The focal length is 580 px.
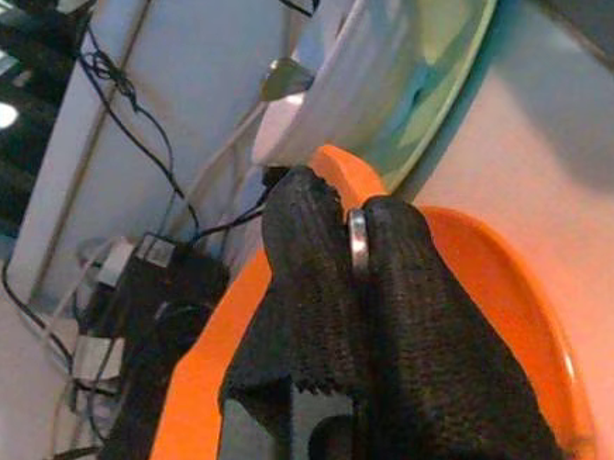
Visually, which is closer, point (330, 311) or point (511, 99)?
point (330, 311)

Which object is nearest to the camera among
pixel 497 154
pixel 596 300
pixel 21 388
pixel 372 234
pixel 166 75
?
pixel 372 234

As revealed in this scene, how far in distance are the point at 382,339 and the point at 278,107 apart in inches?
13.19

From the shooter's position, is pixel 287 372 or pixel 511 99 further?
pixel 511 99

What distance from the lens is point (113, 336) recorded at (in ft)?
1.858

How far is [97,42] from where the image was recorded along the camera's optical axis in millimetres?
496

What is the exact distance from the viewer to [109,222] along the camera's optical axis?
0.637 metres

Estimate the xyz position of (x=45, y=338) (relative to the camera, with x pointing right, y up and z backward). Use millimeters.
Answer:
(-311, -129, -667)

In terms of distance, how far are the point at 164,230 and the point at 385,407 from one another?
58.5 cm

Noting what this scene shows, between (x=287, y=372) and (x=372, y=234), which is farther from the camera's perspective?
(x=372, y=234)

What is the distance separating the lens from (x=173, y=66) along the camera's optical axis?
51.3cm

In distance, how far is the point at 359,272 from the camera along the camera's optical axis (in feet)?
0.259

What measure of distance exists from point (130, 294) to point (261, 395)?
0.535 m

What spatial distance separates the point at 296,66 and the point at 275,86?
0.042 feet

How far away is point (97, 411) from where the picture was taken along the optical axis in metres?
0.632

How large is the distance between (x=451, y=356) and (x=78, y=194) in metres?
0.614

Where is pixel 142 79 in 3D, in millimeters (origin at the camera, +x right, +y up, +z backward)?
(-157, 142, -524)

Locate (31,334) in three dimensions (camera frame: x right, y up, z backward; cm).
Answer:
(-33.7, -12.8, -68.6)

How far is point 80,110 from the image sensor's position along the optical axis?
53.7cm

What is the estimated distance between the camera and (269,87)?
242 mm

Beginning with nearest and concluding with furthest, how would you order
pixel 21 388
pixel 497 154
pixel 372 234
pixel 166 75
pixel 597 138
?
pixel 372 234
pixel 597 138
pixel 497 154
pixel 166 75
pixel 21 388

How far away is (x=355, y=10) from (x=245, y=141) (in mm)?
300

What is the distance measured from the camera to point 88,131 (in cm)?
55.2
